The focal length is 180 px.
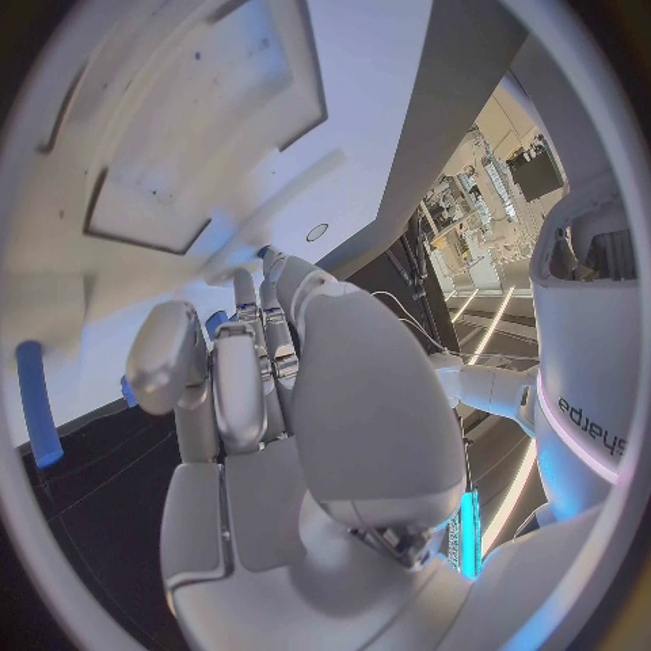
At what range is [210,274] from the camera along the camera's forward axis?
0.109 meters

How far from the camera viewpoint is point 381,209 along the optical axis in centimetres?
21.6

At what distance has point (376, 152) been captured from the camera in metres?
0.101

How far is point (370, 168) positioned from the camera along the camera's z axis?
0.117 meters

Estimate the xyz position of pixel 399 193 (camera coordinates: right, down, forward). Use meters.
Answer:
(0.104, -0.136, 0.200)

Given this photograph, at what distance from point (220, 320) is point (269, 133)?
0.486ft

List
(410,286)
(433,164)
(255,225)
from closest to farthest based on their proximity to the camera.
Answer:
(255,225) < (433,164) < (410,286)

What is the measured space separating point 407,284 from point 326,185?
0.643 metres

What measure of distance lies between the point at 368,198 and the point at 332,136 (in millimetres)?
104

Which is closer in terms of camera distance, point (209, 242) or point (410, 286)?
point (209, 242)

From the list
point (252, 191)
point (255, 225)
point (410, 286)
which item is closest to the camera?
point (252, 191)

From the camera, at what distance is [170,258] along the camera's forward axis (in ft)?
0.237

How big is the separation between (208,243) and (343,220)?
0.134 metres

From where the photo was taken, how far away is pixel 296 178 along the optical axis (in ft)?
0.272

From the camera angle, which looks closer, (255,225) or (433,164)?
(255,225)

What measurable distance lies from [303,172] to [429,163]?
18.5 cm

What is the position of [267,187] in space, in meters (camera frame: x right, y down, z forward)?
(-0.025, -0.053, 0.077)

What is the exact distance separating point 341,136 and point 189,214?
7.7cm

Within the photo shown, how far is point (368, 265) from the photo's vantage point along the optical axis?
0.654 meters

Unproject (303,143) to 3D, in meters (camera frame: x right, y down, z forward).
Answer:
(-0.007, -0.064, 0.065)

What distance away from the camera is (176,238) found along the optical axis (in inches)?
1.92

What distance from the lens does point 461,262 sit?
9.570ft

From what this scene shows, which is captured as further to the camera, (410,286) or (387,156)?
(410,286)
